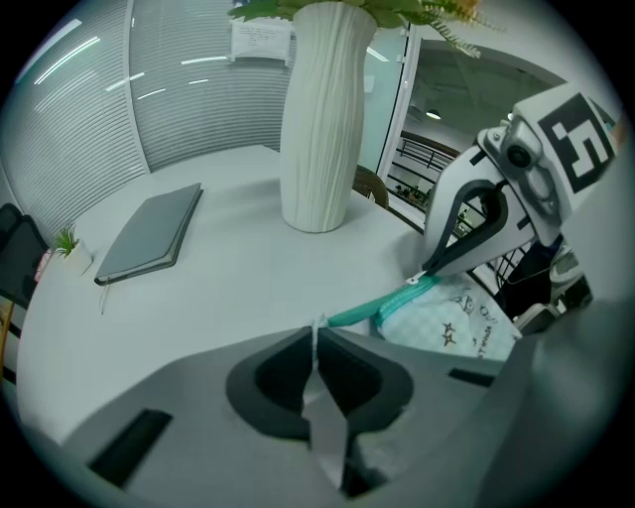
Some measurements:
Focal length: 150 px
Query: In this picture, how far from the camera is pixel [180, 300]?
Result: 10.9 cm
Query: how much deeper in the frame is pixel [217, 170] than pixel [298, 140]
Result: 23.8 cm
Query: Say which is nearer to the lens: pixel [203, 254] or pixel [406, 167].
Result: pixel [203, 254]
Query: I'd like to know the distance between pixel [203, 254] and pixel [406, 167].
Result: 235.9 cm
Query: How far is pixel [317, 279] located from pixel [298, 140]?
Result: 13.0 cm
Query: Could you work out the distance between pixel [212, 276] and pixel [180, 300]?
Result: 4.0 cm
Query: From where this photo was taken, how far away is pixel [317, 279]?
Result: 14.2 cm
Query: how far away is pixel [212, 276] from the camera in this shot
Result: 13.2 cm
